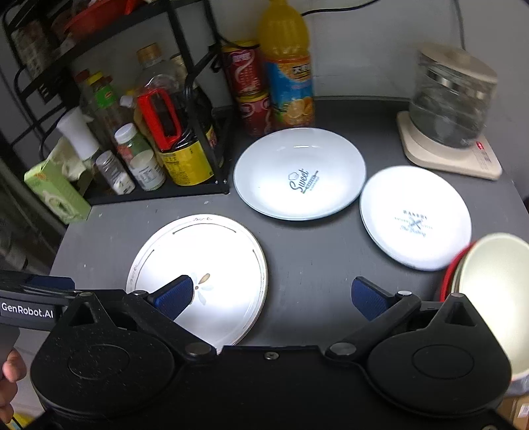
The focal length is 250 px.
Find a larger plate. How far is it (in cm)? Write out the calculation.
Pixel: (294, 173)
Edge pixels: (233, 174), (365, 174)
Span in pixels = 365 - 233 = 132 px
Actual span ≈ 19.8 cm
Depth = focal length · actual span / span in pixels = 250 · 19.8 / 132 = 37.5 cm
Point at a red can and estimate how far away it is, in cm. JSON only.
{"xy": [254, 106], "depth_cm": 41.1}
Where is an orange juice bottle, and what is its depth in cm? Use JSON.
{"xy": [283, 35], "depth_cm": 28.9}
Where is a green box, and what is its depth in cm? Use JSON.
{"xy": [61, 196], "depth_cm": 36.0}
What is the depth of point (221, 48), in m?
0.339
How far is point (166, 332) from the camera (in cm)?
6.1
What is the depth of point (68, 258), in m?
0.379
